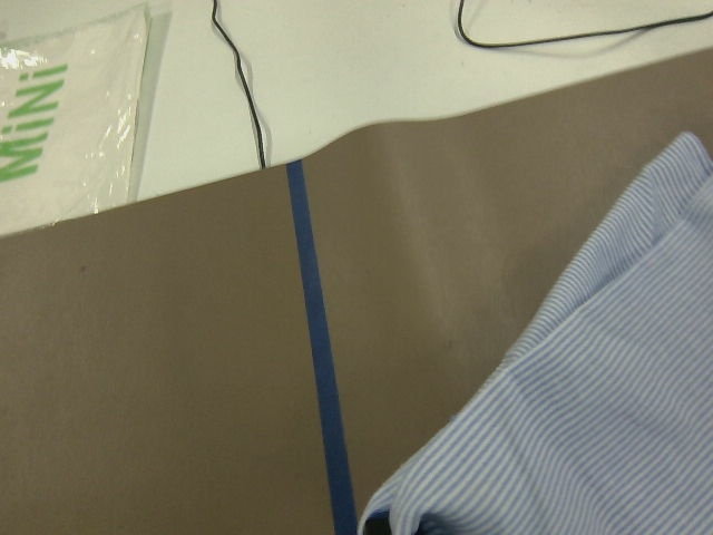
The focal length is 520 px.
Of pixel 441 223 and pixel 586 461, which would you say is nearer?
pixel 586 461

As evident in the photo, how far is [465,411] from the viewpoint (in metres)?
0.211

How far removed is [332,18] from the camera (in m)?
0.552

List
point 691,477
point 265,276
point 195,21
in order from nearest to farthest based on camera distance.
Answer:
1. point 691,477
2. point 265,276
3. point 195,21

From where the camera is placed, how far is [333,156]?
322 millimetres

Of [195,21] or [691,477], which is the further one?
[195,21]

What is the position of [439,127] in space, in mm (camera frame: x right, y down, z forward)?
(50, -87, 317)

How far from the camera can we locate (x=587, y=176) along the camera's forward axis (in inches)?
11.08

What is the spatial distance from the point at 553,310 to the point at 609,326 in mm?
25

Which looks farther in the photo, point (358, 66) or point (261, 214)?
point (358, 66)

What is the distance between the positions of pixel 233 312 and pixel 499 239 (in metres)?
0.150

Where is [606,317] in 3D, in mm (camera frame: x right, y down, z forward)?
(113, 21, 235)

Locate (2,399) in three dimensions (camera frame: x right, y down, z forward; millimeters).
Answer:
(-199, 72, 289)

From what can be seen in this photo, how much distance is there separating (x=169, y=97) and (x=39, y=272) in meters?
0.285

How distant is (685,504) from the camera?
0.203 m

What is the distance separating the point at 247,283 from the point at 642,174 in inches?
8.61

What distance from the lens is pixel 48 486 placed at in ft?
0.853

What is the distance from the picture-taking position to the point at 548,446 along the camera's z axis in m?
0.215

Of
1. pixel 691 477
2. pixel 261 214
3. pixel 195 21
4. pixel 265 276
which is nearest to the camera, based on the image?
pixel 691 477

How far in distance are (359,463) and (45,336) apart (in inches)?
7.99

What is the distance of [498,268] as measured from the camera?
26.6 cm

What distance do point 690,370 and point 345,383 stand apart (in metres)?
0.154

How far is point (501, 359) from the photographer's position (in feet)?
0.801
